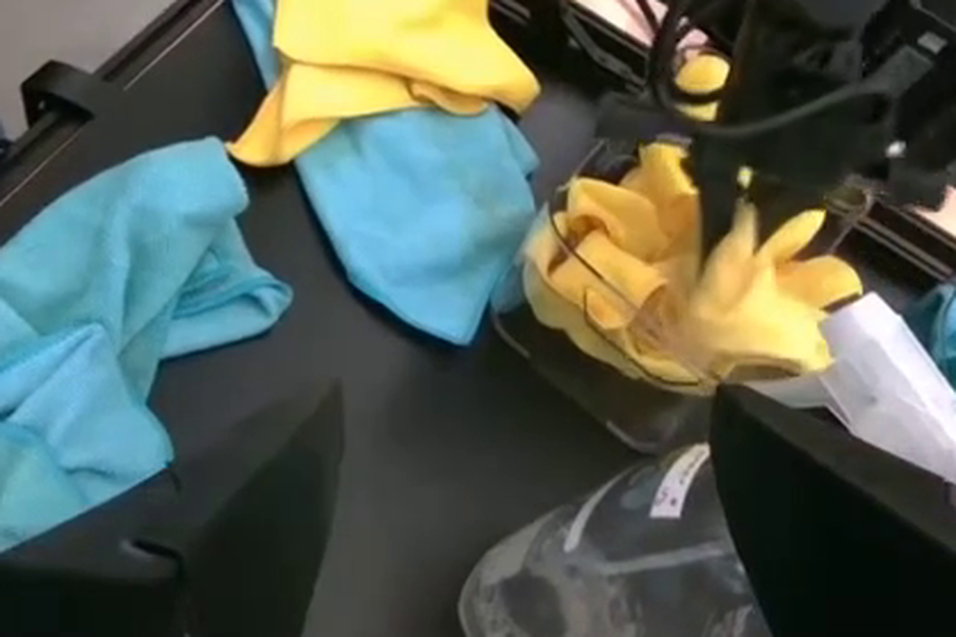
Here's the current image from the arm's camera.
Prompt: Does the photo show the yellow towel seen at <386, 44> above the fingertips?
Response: Yes.

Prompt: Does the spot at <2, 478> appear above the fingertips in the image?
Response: No.

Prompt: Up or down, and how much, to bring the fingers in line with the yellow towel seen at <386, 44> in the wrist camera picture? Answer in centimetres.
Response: Roughly 2.9 centimetres up.

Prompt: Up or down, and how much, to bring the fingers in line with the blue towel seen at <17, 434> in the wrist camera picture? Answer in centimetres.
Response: Roughly 10.5 centimetres down.

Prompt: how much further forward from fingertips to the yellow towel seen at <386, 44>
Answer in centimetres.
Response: Approximately 41.9 centimetres.

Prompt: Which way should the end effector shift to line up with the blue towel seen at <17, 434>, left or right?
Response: Left, judging by the image.

